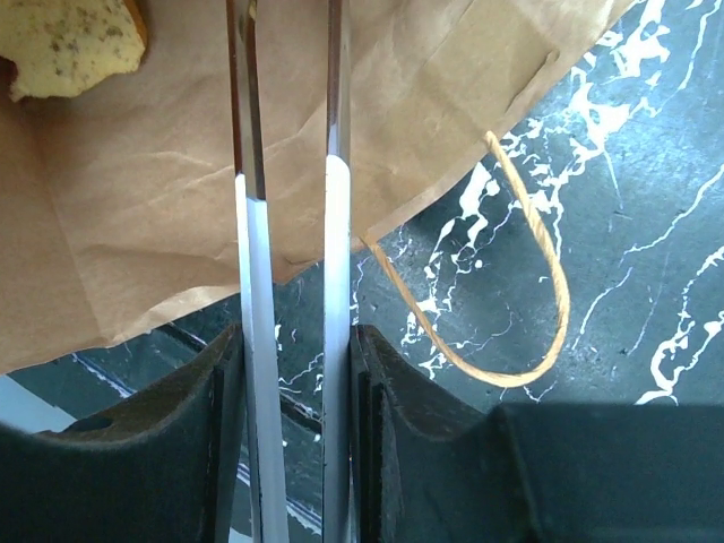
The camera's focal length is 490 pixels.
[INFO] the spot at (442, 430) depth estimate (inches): 2.7
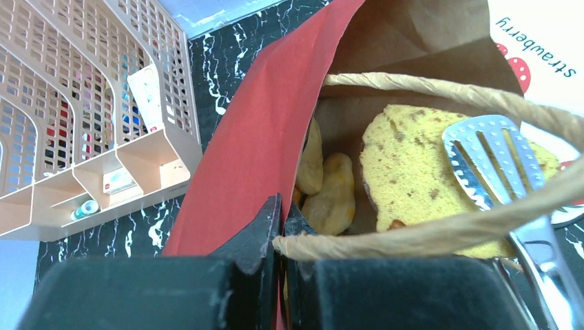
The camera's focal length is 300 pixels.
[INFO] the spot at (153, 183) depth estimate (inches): 18.2
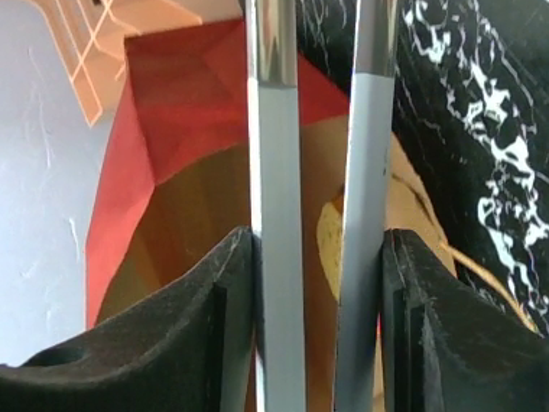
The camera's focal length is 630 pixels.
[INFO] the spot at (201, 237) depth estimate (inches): 14.0
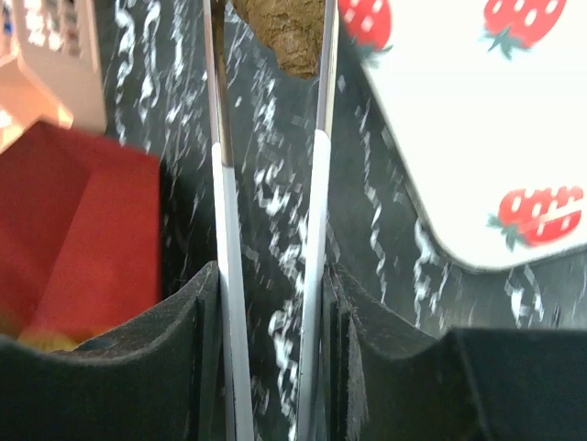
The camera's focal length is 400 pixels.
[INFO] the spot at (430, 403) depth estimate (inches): 1.8
